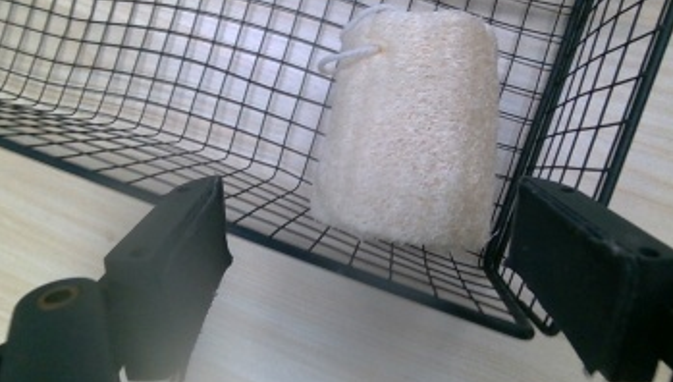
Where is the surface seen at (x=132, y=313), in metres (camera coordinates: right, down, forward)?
(-0.033, 0.020, 0.067)

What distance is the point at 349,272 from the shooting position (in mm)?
122

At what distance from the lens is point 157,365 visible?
0.071 metres

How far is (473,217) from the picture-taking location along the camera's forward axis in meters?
0.137

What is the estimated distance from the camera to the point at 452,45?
5.31 inches

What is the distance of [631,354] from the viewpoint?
6.9cm

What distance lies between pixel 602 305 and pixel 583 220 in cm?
1.5

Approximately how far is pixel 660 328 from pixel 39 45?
292mm

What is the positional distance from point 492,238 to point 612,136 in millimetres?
67

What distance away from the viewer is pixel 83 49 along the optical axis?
0.226 meters

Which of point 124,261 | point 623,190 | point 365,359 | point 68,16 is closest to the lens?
point 124,261

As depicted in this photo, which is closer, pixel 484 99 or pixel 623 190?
pixel 484 99

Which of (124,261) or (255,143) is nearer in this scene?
(124,261)

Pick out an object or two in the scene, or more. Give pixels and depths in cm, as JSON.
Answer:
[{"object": "pale loofah sponge", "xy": [405, 137], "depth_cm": 13.4}]

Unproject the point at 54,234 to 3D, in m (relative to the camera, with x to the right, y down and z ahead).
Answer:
(-0.158, 0.024, 0.233)

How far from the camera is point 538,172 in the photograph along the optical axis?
168 millimetres

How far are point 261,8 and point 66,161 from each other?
11.8 cm

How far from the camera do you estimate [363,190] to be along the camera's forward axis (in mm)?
134
